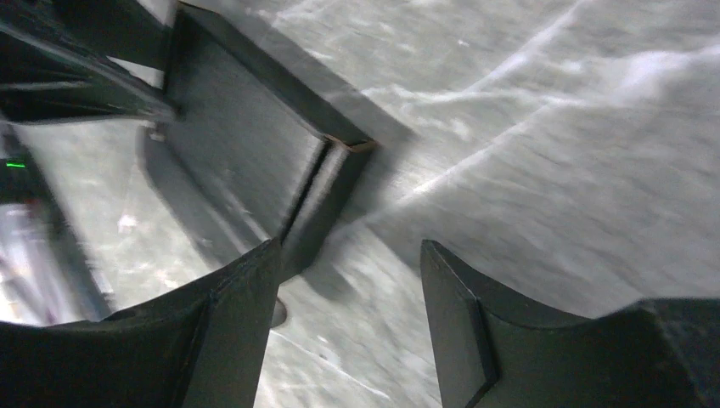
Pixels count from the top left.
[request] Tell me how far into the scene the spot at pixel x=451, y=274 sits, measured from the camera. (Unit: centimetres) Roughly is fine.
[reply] About 10 cm.
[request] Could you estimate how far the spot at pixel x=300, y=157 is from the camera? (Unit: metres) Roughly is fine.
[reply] About 0.15 m from the camera.
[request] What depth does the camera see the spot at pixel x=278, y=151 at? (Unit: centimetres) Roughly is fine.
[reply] 16 cm or so.
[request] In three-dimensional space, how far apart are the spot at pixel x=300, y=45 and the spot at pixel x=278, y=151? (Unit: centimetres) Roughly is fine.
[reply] About 6 cm apart.
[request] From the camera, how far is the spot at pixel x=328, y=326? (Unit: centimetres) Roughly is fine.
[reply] I'd say 20 cm.
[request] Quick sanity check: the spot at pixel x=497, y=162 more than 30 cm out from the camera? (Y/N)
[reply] N
